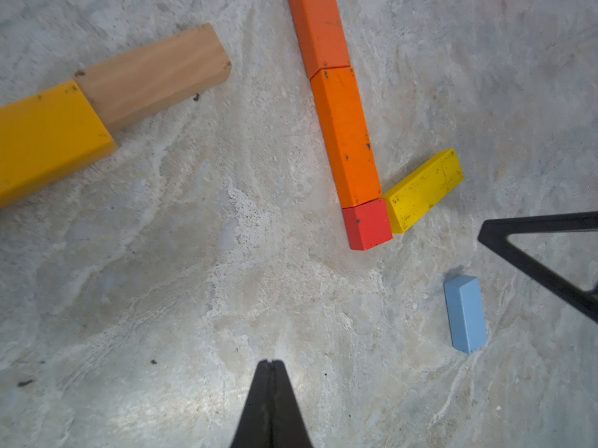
point <339, 260> / the small red block at <366, 224> distance - 31 mm.
the small red block at <366, 224> distance to camera - 185 mm.
spatial distance point <129, 351> to point <104, 390> - 20 mm.
which nearer point <476, 416> or point <193, 135> - Point <193, 135>.
point <339, 260> depth value - 192 mm.
point <129, 351> camera distance - 122 mm.
